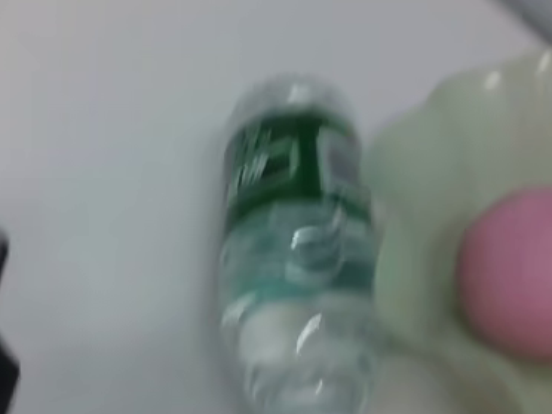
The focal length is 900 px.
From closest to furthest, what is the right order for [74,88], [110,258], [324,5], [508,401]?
[508,401] < [110,258] < [74,88] < [324,5]

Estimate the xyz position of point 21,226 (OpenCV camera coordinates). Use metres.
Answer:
(-0.109, 0.008, 0.384)

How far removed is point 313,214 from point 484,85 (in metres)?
0.116

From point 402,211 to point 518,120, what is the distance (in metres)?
0.085

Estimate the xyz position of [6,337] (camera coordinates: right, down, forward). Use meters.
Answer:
(-0.104, 0.050, 0.342)

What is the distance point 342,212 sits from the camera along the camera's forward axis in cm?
31.8

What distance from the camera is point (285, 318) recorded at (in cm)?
29.2

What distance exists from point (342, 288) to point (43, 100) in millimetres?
218

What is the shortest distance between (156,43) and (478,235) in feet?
0.758

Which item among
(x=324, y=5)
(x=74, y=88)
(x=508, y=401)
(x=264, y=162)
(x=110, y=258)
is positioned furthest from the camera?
(x=324, y=5)

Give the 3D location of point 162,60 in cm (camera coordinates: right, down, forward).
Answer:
(-6.0, -7.8, 47.7)

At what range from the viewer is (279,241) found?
30.9cm

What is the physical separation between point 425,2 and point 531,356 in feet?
0.893

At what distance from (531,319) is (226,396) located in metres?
0.112

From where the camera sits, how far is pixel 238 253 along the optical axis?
318 millimetres

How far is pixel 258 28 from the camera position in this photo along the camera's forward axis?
1.653ft

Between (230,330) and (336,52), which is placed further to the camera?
(336,52)

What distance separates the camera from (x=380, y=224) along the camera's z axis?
321mm

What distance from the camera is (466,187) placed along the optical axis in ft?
1.240

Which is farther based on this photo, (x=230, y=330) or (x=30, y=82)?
(x=30, y=82)

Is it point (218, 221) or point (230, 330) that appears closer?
point (230, 330)

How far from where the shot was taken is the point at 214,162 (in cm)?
42.2

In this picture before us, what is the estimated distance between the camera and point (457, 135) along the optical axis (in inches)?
14.85
